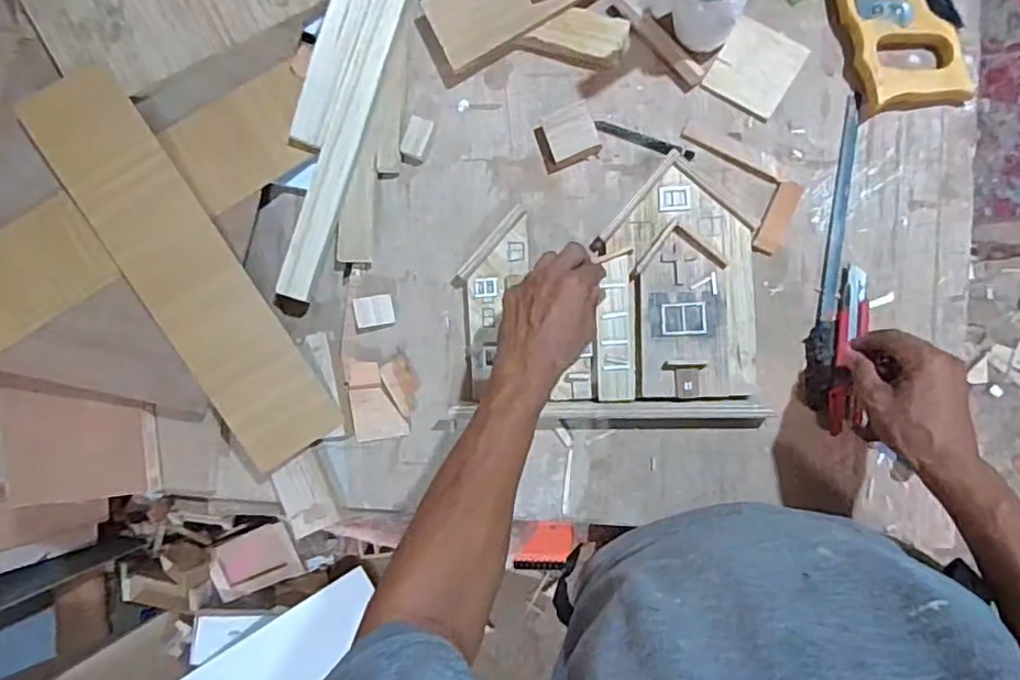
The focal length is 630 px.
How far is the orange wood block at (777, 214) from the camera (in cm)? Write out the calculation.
Opposite edges: (794, 181), (762, 254)
Physical size ≈ 8.0 cm
Size in pixels = √((794 - 762)² + (254 - 181)²) = 80 px
Distance = focal length × physical size / size in pixels = 630 × 8.0 / 80 = 63.0 cm
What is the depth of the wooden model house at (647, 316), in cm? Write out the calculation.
Opposite edges: (464, 292), (753, 292)
Physical size ≈ 29.4 cm
Size in pixels = 753 - 464 = 289 px
Distance = focal length × physical size / size in pixels = 630 × 29.4 / 289 = 64.1 cm
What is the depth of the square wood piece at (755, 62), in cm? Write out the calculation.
Opposite edges: (776, 31), (732, 105)
Physical size ≈ 8.8 cm
Size in pixels = √((776 - 732)² + (105 - 31)²) = 86 px
Distance = focal length × physical size / size in pixels = 630 × 8.8 / 86 = 64.5 cm
